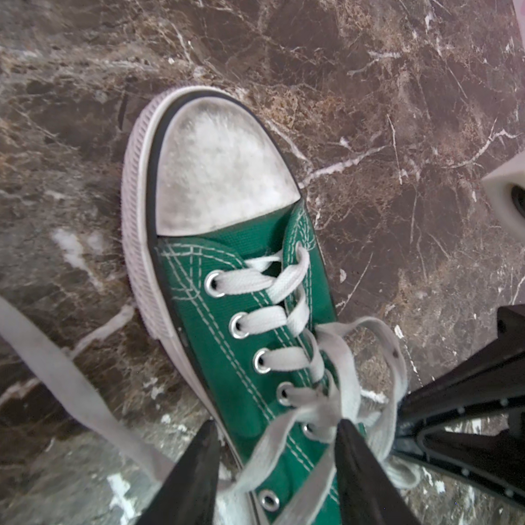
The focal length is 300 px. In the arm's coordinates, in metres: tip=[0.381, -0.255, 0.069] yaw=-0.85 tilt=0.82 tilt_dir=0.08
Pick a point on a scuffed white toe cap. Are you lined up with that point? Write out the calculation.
Scuffed white toe cap: pixel (222, 174)
Going straight down, the gripper lands at: (237, 417)
Gap right in the picture ≈ -0.012 m
Gap up in the picture ≈ 0.085 m
Picture right, in the arm's axes = (cos(yaw), sin(yaw)) = (cos(-0.85), sin(-0.85)) = (0.660, -0.751)
Picture up, in the arm's axes = (-sin(yaw), cos(yaw)) = (0.751, 0.660)
Move = gap right * picture right + gap up * picture up = -0.012 * (0.660, -0.751) + 0.085 * (0.751, 0.660) = (0.056, 0.065) m
Goal = tip + move = (0.381, -0.255) + (0.056, 0.065) = (0.437, -0.190) m
Length of the move = sqrt(0.056^2 + 0.065^2) = 0.086 m
Lined up (within 0.02 m)? 0.086 >= 0.02, so no
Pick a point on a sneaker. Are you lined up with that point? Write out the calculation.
Sneaker: pixel (226, 269)
Going straight down, the gripper lands at: (237, 417)
Gap right in the picture ≈ -0.010 m
Gap up in the picture ≈ 0.051 m
Picture right, in the arm's axes = (cos(yaw), sin(yaw)) = (cos(-0.85), sin(-0.85)) = (0.660, -0.751)
Picture up, in the arm's axes = (-sin(yaw), cos(yaw)) = (0.751, 0.660)
Move = gap right * picture right + gap up * picture up = -0.010 * (0.660, -0.751) + 0.051 * (0.751, 0.660) = (0.032, 0.041) m
Goal = tip + move = (0.381, -0.255) + (0.032, 0.041) = (0.413, -0.214) m
Length of the move = sqrt(0.032^2 + 0.041^2) = 0.052 m
Lined up (within 0.02 m)? 0.052 >= 0.02, so no
